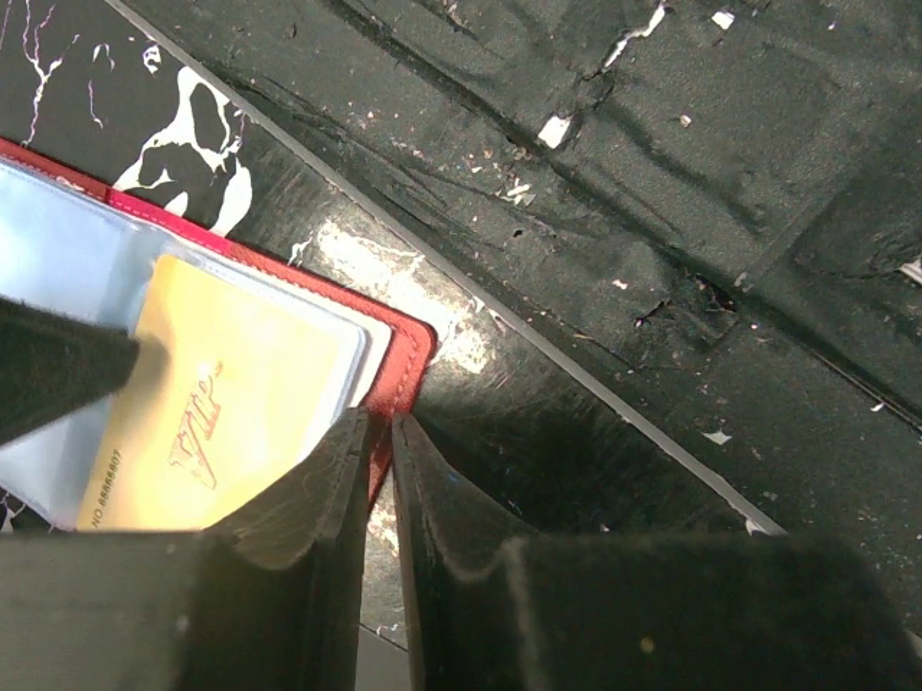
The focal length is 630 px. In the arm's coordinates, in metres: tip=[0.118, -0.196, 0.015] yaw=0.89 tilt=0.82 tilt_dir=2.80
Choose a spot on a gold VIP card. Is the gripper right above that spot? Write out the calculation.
Gold VIP card: at (228, 403)
Spot straight below the gripper: (380, 424)
Offset right in the picture: about -0.040 m
Offset up in the picture: about 0.003 m
Picture right, in the arm's axes = (cos(yaw), sin(yaw)) = (cos(0.89), sin(0.89)) = (0.629, 0.777)
Picture up, in the arm's axes = (-sin(yaw), cos(yaw)) = (-0.777, 0.629)
Move = offset right * picture right + offset up * picture up = -0.040 * (0.629, 0.777) + 0.003 * (-0.777, 0.629) = (-0.027, -0.029) m
Goal = tip + move = (0.118, -0.196) + (-0.027, -0.029) = (0.091, -0.225) m
Distance to move = sqrt((-0.027)^2 + (-0.029)^2) = 0.040 m
Lined up (within 0.02 m)? 0.040 >= 0.02, so no
